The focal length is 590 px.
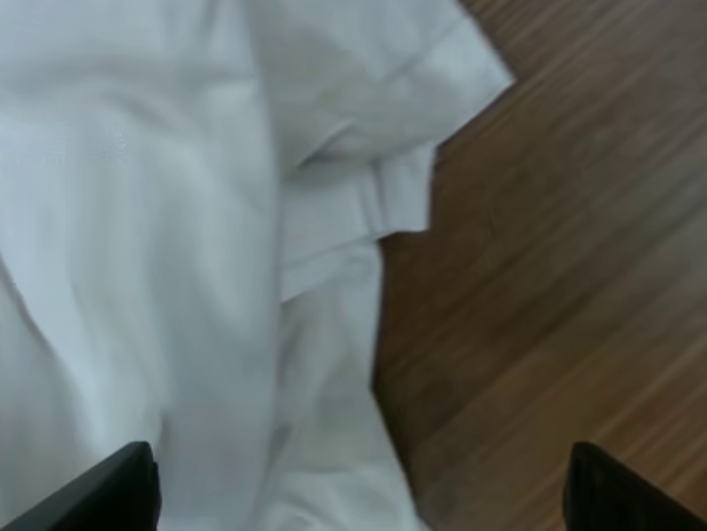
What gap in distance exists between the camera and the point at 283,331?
15.9cm

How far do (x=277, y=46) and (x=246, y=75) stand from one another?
0.043 feet

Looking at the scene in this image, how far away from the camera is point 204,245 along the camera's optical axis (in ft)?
0.487

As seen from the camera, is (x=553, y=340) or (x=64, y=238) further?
(x=553, y=340)

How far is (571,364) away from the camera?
0.580 ft

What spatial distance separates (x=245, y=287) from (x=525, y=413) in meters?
0.093

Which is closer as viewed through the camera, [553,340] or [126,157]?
[126,157]

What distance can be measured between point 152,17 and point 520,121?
0.101m

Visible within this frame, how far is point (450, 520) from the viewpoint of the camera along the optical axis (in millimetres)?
182

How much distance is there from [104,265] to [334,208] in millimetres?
60

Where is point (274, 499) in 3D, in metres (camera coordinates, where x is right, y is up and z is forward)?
(-0.022, -0.064, 0.163)

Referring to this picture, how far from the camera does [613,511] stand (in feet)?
0.253

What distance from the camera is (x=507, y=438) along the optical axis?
0.587 feet

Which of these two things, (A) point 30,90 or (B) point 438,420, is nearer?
(A) point 30,90

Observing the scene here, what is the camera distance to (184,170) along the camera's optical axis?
14.8 cm

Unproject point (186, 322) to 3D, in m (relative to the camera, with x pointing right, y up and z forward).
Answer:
(-0.042, -0.014, 0.149)

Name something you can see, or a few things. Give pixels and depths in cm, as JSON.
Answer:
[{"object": "sleeve", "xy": [421, 61], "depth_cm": 15.9}]

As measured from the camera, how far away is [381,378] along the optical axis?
0.566 ft
